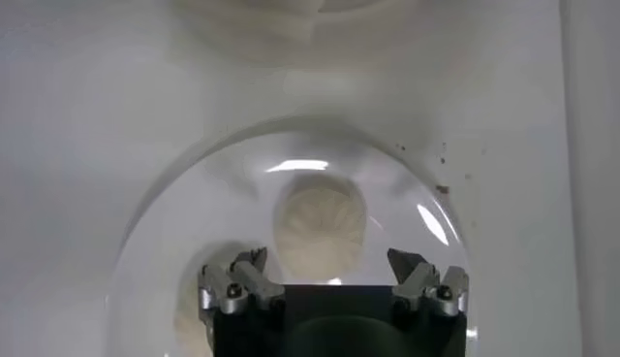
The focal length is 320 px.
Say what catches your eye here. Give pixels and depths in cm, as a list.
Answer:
- pleated bun (321, 221): 29.7 cm

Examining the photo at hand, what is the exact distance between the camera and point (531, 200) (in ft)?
1.093

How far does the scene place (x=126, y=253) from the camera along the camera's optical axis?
259 millimetres

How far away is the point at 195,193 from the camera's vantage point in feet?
0.903

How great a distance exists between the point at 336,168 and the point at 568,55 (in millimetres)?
304

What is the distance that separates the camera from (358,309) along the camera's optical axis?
0.148 metres

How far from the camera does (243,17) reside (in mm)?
313

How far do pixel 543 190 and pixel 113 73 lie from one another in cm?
44.8

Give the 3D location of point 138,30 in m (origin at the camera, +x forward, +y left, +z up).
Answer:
(0.299, 0.167, 0.142)

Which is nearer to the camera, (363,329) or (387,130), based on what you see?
(363,329)

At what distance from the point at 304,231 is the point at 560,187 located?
0.281m

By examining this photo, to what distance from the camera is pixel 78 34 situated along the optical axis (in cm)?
29.2

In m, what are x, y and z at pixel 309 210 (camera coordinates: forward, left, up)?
(0.296, 0.004, -0.029)

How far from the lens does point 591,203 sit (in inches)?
13.50

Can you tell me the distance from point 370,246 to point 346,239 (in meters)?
0.025

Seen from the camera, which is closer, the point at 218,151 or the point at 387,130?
the point at 218,151

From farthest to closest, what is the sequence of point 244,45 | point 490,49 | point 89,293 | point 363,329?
1. point 490,49
2. point 244,45
3. point 89,293
4. point 363,329

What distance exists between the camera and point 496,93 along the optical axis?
0.341 metres
